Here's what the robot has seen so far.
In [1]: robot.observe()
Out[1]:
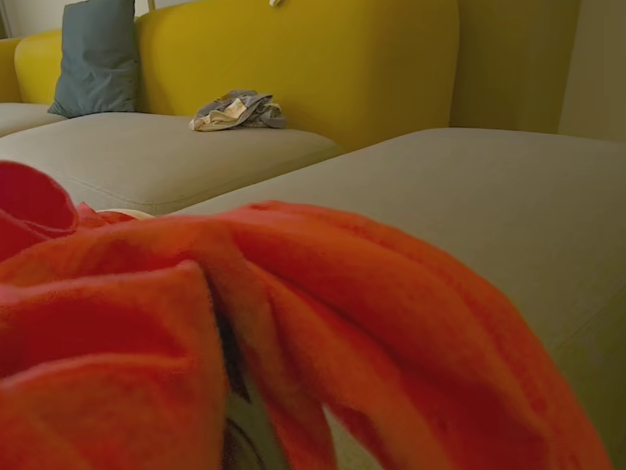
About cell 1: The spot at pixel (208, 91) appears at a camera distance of 1412mm.
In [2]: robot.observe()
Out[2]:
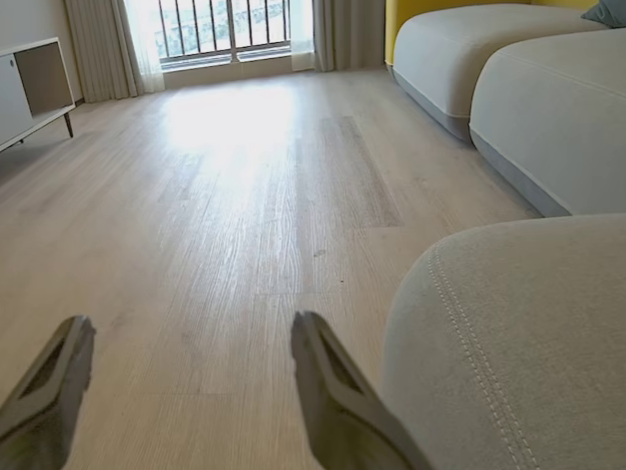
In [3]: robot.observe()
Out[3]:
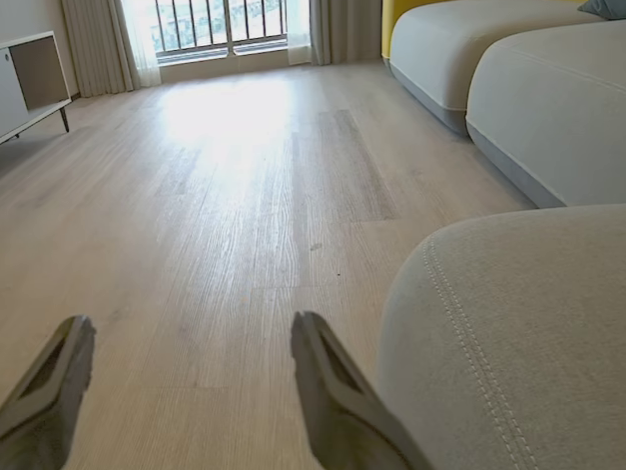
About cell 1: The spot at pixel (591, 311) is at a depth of 452mm.
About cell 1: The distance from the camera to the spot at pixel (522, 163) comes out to 777mm.
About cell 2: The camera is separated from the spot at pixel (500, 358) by 363mm.
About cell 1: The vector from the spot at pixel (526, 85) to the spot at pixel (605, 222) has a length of 706mm.
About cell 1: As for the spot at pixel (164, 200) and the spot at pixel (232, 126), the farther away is the spot at pixel (232, 126).
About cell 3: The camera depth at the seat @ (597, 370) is 318mm.
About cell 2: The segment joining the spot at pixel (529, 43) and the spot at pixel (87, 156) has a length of 1692mm.
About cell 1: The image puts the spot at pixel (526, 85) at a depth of 1211mm.
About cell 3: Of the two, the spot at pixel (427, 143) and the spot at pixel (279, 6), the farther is the spot at pixel (279, 6).
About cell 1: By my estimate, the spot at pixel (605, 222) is 595mm from the camera.
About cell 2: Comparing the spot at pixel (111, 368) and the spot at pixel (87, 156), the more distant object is the spot at pixel (87, 156).
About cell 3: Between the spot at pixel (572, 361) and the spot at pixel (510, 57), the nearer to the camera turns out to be the spot at pixel (572, 361).
